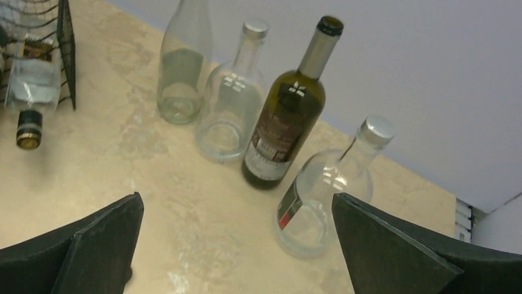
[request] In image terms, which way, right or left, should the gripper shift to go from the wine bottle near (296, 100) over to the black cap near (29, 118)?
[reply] left
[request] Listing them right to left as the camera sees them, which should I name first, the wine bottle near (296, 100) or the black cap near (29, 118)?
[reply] the wine bottle
